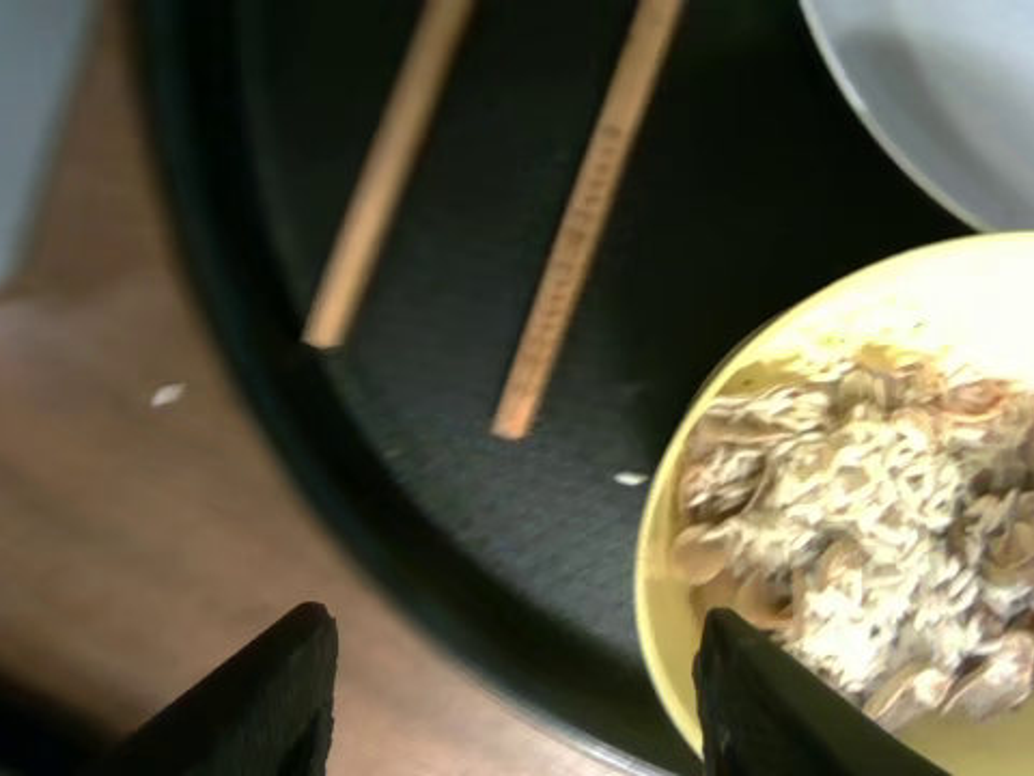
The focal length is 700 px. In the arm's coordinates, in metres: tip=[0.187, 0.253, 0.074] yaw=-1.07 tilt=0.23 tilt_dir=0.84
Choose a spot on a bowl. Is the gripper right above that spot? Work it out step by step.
Bowl: pixel (1026, 100)
Going straight down, the gripper lands at: (537, 459)
Offset right in the picture ~ 0.102 m
Offset up in the picture ~ 0.083 m
Picture right, in the arm's axes = (cos(yaw), sin(yaw)) = (cos(-1.07), sin(-1.07)) = (0.480, -0.877)
Picture up, in the arm's axes = (-sin(yaw), cos(yaw)) = (0.877, 0.480)
Move = offset right * picture right + offset up * picture up = 0.102 * (0.480, -0.877) + 0.083 * (0.877, 0.480) = (0.122, -0.050) m
Target = tip + move = (0.187, 0.253) + (0.122, -0.050) = (0.309, 0.203) m
Length of the move = sqrt(0.122**2 + (-0.050)**2) = 0.132 m
Lined up (within 0.02 m)? 0.132 >= 0.02, so no
